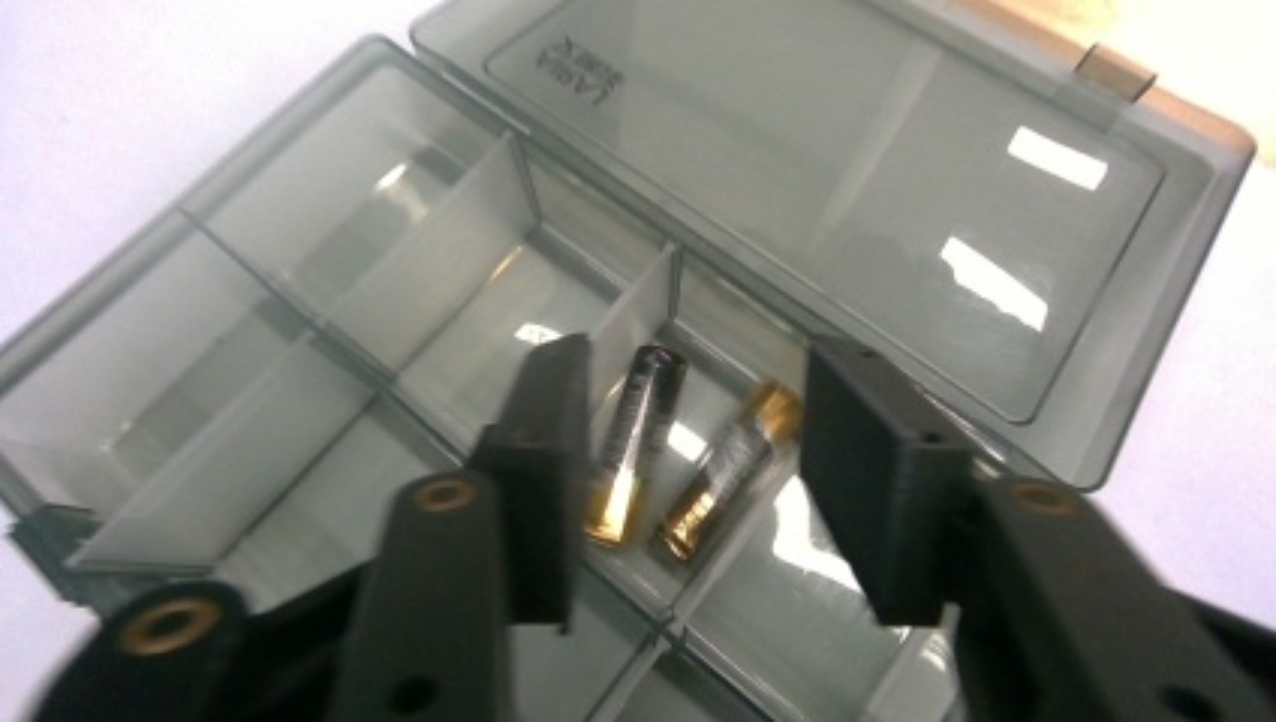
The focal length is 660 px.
Is the breadth of the black-and-copper battery at [657, 368] smaller than 0.029 m? Answer yes or no.
Yes.
What would the black-and-copper battery at [657, 368] measure tip to tip? (Unit: meters) No need to be exact.
My estimate is 0.05 m.
